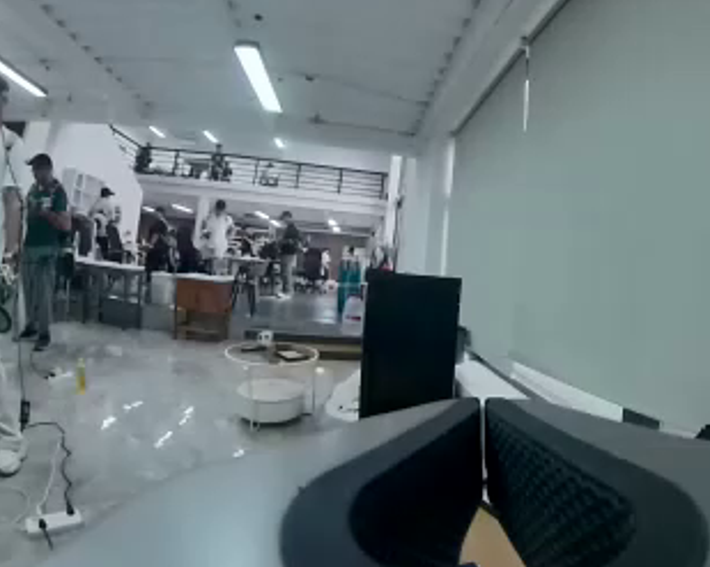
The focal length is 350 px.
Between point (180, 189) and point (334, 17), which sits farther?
point (180, 189)

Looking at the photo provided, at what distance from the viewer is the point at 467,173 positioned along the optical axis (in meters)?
2.760

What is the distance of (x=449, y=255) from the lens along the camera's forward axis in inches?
123.85

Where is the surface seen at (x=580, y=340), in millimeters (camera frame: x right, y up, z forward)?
(865, -260, 1182)

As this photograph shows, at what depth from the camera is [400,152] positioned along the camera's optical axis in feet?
14.186

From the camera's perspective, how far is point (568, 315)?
1.268m

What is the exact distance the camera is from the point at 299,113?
4.128 meters

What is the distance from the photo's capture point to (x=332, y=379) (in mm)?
3374

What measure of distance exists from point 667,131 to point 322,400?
2809mm

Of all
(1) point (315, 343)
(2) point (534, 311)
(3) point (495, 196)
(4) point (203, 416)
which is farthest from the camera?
(1) point (315, 343)

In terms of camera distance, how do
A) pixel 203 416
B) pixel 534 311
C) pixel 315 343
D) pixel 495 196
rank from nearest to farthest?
pixel 534 311, pixel 495 196, pixel 203 416, pixel 315 343

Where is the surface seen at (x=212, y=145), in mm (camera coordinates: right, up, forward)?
(-2175, 1921, 5036)

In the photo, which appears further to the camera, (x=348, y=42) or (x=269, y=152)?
(x=269, y=152)

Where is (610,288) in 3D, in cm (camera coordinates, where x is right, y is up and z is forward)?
(88.8, -4.3, 101.2)

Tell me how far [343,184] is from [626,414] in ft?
15.563

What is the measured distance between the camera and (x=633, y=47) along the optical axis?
0.807 meters

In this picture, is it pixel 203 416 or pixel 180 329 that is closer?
pixel 203 416

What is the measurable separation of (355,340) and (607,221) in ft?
11.400

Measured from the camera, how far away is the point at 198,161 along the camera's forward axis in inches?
204.51

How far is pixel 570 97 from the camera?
123.7 centimetres

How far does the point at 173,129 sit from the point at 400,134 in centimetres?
295.9

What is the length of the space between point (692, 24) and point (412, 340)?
156.8cm

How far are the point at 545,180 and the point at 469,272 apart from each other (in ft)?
3.790
